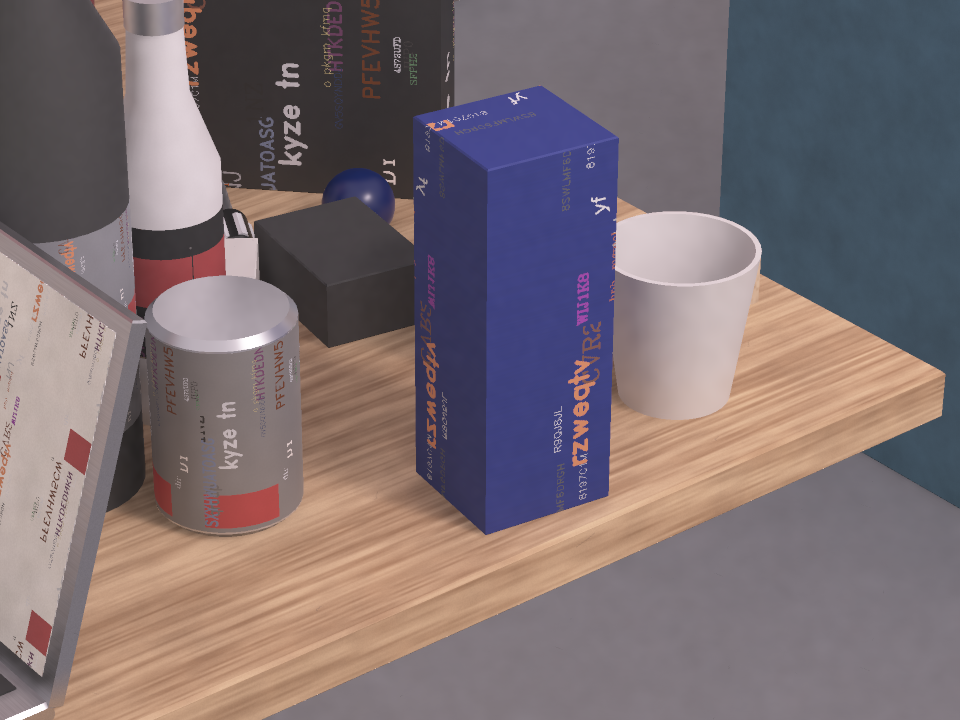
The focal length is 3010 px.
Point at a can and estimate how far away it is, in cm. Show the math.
Pixel: (225, 405)
Edges: (220, 276), (228, 536)
Apparent size = sqrt((228 - 220)^2 + (536 - 276)^2) = 260 px
Real size: about 12.7 cm
Depth = focal length * real size / apparent size = 3010 * 12.7 / 260 = 147.0 cm
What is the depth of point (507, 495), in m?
1.47
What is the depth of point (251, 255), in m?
1.66
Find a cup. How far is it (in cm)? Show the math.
Pixel: (680, 322)
Edges: (683, 419), (689, 212)
Apparent size = sqrt((689 - 683)^2 + (419 - 212)^2) = 207 px
Real size: about 11.2 cm
Depth = focal length * real size / apparent size = 3010 * 11.2 / 207 = 162.9 cm
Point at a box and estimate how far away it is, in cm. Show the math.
Pixel: (514, 305)
Edges: (516, 91), (516, 525)
Apparent size = 525 - 91 = 434 px
Real size: about 21.3 cm
Depth = focal length * real size / apparent size = 3010 * 21.3 / 434 = 147.7 cm
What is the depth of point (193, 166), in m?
1.50
